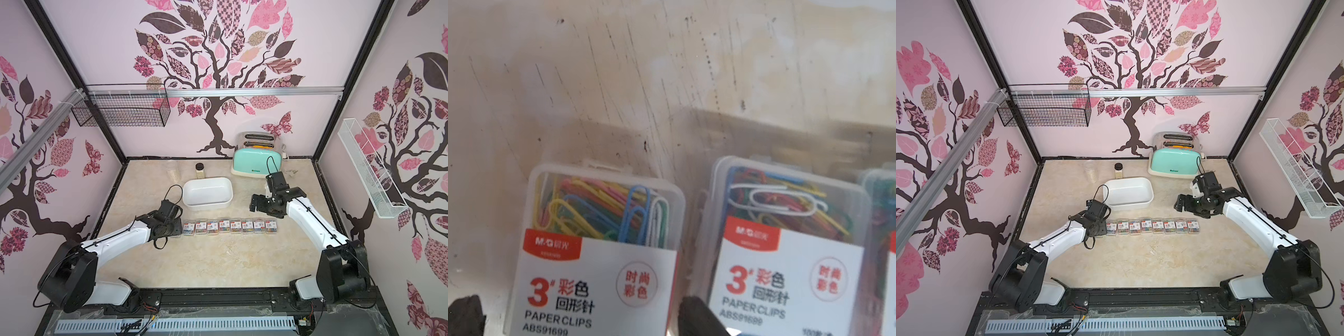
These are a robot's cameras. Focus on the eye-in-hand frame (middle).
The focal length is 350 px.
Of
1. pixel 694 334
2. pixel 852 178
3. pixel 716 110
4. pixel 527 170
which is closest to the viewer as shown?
pixel 694 334

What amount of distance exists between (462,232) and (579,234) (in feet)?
0.155

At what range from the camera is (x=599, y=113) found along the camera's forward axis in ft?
0.413

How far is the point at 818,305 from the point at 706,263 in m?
0.035

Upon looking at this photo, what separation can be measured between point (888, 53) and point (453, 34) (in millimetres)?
165

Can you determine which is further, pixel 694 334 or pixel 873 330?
pixel 873 330

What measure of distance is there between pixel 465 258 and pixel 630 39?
97 mm

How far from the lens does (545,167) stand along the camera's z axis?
0.117 m

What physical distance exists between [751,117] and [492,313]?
0.388 feet

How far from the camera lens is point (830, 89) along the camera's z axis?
0.154 m

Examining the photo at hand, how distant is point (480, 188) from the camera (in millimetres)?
115

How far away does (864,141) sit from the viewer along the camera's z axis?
16.0cm

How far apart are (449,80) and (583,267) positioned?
3.02 inches

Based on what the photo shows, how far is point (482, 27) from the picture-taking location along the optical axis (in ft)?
0.357

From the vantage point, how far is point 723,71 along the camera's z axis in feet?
0.457

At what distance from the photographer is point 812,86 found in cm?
15.1

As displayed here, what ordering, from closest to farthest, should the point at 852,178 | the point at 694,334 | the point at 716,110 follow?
the point at 694,334 → the point at 716,110 → the point at 852,178

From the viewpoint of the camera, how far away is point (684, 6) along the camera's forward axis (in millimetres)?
132

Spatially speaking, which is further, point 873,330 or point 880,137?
point 880,137

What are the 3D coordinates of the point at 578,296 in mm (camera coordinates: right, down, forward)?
(-29, 36, 107)

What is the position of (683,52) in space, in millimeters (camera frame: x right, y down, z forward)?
(4, -41, 134)

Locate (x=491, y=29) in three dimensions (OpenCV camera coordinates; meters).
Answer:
(-0.064, -0.047, 0.110)

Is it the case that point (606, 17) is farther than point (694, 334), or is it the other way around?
point (606, 17)
